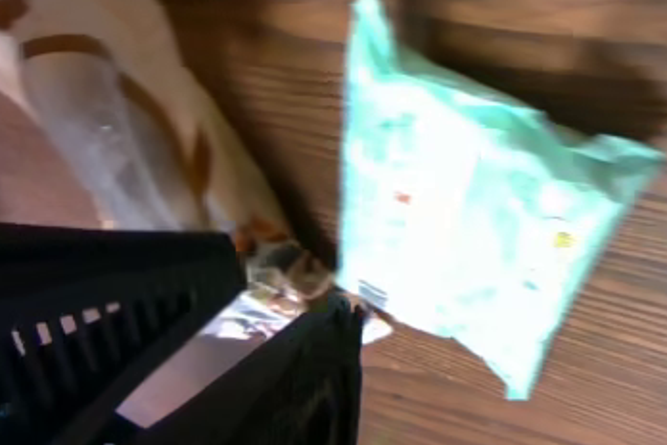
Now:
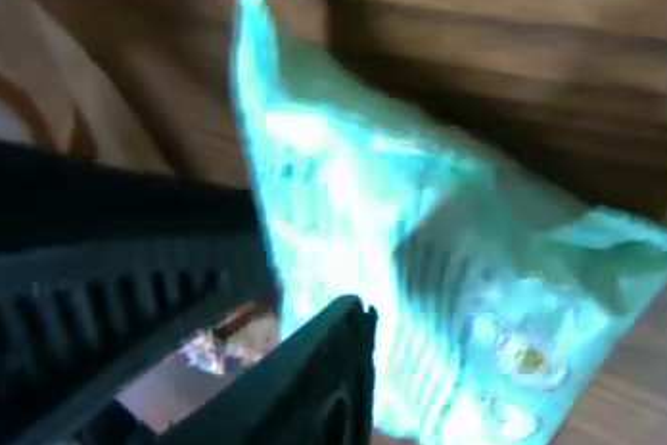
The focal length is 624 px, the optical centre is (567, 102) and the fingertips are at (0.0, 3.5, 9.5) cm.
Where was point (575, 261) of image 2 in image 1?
[589, 169]
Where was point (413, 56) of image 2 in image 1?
[469, 55]
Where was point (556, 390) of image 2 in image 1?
[577, 261]
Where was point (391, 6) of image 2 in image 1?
[453, 24]
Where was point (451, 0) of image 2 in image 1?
[496, 20]
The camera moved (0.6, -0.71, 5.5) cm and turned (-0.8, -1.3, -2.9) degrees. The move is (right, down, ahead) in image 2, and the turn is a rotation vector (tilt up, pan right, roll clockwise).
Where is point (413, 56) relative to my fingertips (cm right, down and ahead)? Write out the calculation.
Same point in image 1: (469, 55)
Lens distortion: small
Corrected for the turn = (469, 55) rotated by (0.8, 1.3, 2.9) degrees = (486, 42)
Shift in x = 486 - 413 = 73 px
Pixels from centre = 486 - 567 = -81 px
Depth = (focal length * move right - pixels from centre * move ahead) / shift = (624 * 0.6 - (-81) * 5.5) / 73 = (374.4 - (-445.5)) / 73 = 819.9 / 73 = 11.2 cm
Right of the camera = (x - centre x) * depth / focal length = (413 - 567) * 11.2 / 624 = -2.8 cm
Down from the camera = (y - centre y) * depth / focal length = (56 - 102) * 11.2 / 624 = -0.8 cm
From the fingertips = (right, down, depth) - fingertips = (-2.8, -0.8, 11.2) - (0.0, 3.5, 9.5) = (-2.8, -4.3, 1.7) cm
Would closing now pinch that exact spot? no
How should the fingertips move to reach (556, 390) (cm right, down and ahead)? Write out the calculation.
Same point in image 1: (577, 261)
Lens distortion: small
Corrected for the turn = (577, 261) rotated by (0.8, 1.3, 2.9) degrees = (583, 252)
Shift in y = 252 - 390 = -138 px
Pixels from centre = 252 - 102 = 150 px
Depth = (focal length * move down - pixels from centre * move ahead) / shift = (624 * (-0.71) - 150 * 5.5) / (-138) = (-443.04 - 825) / (-138) = -1268.04 / (-138) = 9.2 cm
Right of the camera = (x - centre x) * depth / focal length = (556 - 567) * 9.2 / 624 = -0.2 cm
Down from the camera = (y - centre y) * depth / focal length = (390 - 102) * 9.2 / 624 = 4.2 cm
From the fingertips = (right, down, depth) - fingertips = (-0.2, 4.2, 9.2) - (0.0, 3.5, 9.5) = (-0.2, 0.7, -0.3) cm
Would closing now pinch that exact spot? yes
